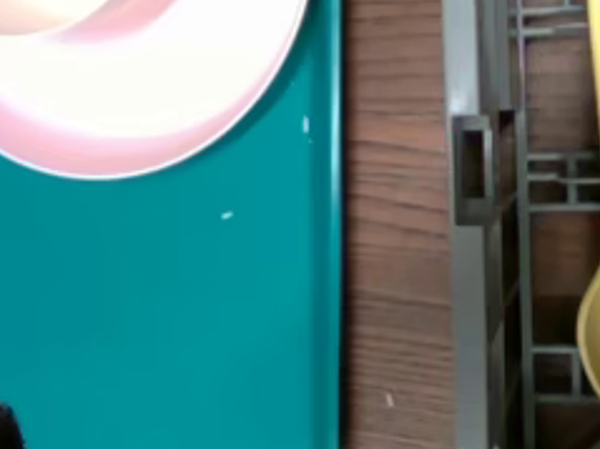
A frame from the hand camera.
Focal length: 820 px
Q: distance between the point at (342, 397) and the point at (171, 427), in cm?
Estimated: 7.8 centimetres.
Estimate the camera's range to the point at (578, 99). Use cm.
Estimated at 28.6 centimetres.
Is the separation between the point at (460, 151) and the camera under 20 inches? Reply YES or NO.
YES
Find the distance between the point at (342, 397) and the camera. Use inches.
Close to 13.5 inches.
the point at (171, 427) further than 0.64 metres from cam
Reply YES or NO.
NO
